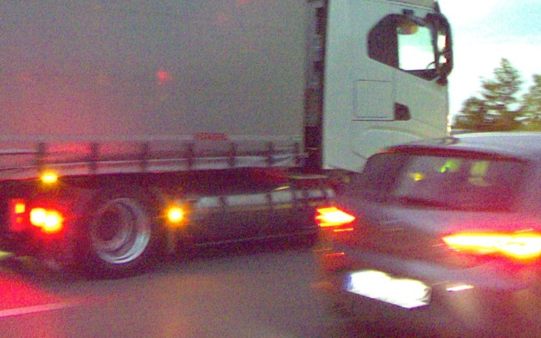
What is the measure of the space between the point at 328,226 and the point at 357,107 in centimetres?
540

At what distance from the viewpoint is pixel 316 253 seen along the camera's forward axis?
2.88 metres

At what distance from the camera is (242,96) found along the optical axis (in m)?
7.06

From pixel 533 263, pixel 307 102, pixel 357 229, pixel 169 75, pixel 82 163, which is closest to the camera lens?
pixel 357 229

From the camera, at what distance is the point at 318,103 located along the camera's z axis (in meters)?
7.83

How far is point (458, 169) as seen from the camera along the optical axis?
3.67 m

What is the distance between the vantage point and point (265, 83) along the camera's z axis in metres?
7.26

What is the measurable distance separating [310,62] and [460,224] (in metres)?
4.81

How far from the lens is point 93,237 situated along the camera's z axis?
586 cm

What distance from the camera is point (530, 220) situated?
149 inches

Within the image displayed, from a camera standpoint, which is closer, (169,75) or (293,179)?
(293,179)

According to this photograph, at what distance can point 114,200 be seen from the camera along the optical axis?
6241 mm

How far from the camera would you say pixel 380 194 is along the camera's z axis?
10.6ft

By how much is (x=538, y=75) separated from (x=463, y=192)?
6685cm

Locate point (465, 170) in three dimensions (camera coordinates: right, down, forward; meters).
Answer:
(0.98, 0.00, 3.71)

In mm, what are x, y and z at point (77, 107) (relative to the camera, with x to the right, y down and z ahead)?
(-1689, -508, 5701)

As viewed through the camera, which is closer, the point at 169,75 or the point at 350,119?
the point at 169,75

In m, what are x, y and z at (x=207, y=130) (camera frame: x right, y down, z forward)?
(-0.67, -0.38, 7.10)

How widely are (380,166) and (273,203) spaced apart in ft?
1.84

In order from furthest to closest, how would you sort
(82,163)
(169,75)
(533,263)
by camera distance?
(169,75)
(82,163)
(533,263)

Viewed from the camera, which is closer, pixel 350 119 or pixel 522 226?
pixel 522 226

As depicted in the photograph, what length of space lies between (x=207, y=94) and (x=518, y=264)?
452 centimetres

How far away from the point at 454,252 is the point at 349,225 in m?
0.56
